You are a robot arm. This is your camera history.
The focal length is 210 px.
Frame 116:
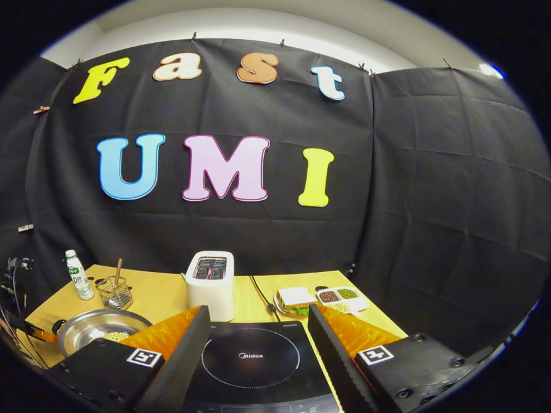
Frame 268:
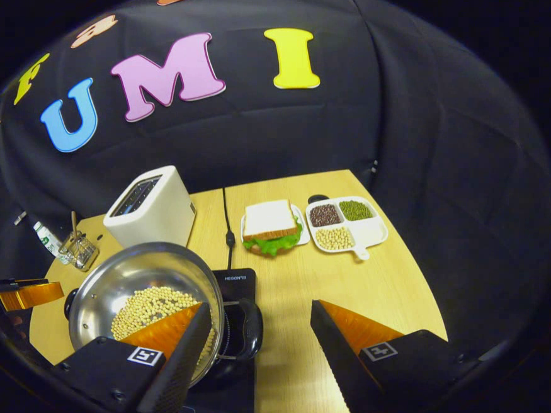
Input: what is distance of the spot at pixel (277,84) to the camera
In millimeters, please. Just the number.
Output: 565
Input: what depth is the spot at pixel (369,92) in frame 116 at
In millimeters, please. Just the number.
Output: 1032
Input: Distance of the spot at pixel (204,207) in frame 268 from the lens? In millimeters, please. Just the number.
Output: 556
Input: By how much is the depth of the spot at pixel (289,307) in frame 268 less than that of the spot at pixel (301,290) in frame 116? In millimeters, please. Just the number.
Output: 328
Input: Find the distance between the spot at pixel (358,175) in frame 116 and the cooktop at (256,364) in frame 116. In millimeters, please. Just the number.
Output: 1074
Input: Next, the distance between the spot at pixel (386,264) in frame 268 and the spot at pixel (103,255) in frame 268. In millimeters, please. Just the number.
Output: 746
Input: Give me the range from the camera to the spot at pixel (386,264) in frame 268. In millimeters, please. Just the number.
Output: 327
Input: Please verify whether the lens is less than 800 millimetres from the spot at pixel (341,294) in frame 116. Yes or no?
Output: yes
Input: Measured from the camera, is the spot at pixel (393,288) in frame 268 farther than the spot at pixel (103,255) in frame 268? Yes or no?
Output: no
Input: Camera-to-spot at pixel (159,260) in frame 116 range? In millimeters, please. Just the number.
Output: 814
